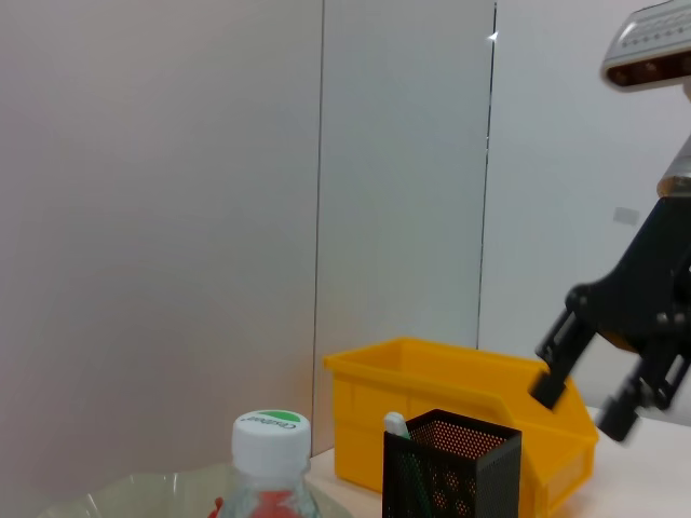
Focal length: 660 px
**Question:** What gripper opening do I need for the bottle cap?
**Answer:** 0.030 metres

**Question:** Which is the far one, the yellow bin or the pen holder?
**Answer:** The yellow bin

